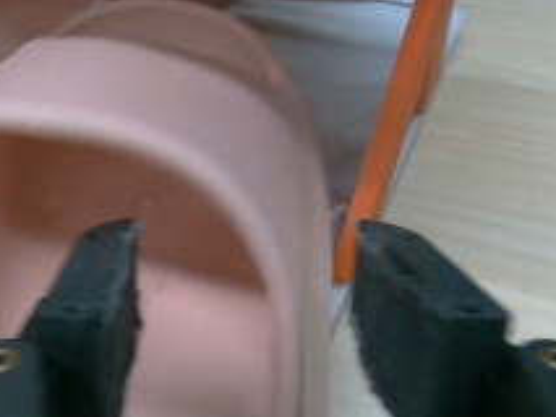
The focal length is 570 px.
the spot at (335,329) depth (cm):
18
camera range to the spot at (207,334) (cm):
17
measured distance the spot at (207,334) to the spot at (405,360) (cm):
10
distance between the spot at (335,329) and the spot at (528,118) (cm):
16
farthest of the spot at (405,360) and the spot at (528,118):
spot at (528,118)
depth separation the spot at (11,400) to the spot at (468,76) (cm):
25
